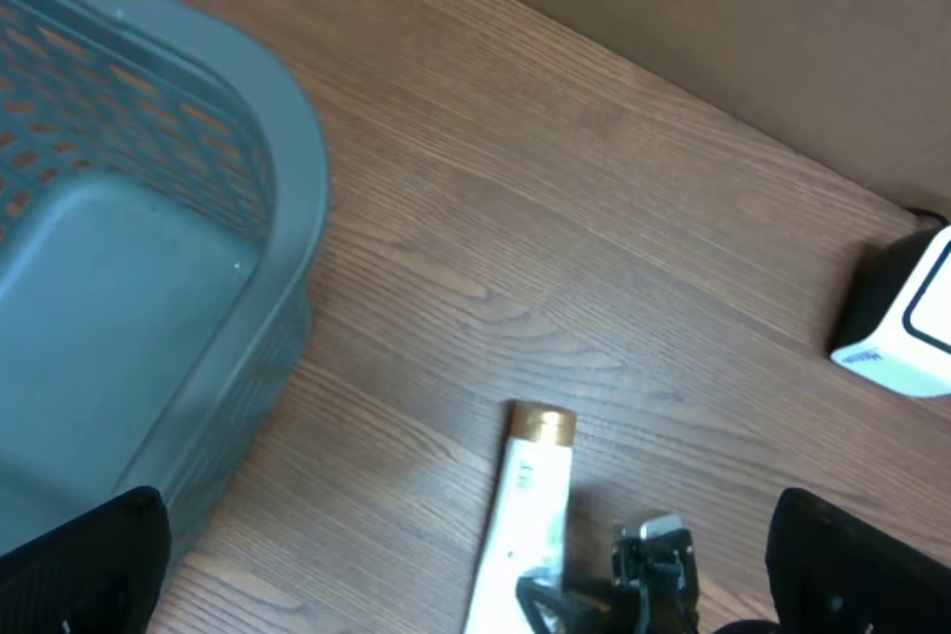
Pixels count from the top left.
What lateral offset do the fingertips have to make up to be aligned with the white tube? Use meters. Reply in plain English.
0.048 m to the right or so.
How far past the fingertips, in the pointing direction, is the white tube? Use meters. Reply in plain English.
Close to 0.234 m.
